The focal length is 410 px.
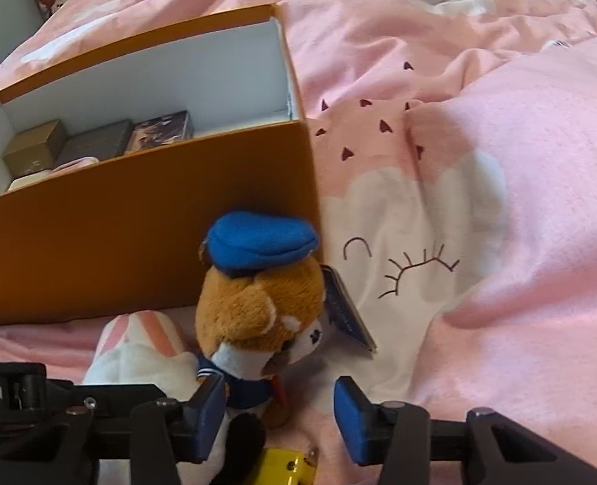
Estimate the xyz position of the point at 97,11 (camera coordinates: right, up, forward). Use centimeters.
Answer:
(-43.3, 52.7, 72.8)

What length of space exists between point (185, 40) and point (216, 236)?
25.1 cm

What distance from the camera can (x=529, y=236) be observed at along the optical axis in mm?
174

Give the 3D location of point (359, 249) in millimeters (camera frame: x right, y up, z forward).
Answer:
(40, -5, 271)

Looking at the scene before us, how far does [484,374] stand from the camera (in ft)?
0.557

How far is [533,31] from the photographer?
0.493 meters

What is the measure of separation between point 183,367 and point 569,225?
0.194 meters

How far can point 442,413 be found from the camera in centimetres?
16.9

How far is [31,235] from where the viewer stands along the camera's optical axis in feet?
0.634

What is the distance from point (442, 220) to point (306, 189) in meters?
0.110

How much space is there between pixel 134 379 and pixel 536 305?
0.648 feet

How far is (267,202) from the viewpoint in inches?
7.72

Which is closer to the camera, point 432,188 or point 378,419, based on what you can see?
point 378,419

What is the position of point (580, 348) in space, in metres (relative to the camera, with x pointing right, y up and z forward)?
(0.124, -0.042, 0.145)

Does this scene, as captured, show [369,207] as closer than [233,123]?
Yes

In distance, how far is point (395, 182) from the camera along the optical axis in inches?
11.48

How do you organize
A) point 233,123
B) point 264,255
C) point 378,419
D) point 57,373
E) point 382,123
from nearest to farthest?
point 378,419 → point 264,255 → point 57,373 → point 382,123 → point 233,123

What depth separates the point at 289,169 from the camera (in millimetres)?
183

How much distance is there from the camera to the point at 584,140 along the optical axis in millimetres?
162

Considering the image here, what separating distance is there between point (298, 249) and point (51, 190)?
124mm

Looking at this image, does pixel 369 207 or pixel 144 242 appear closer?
pixel 144 242

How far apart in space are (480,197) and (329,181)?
0.116 metres

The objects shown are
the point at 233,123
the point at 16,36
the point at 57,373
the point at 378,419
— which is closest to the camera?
the point at 378,419
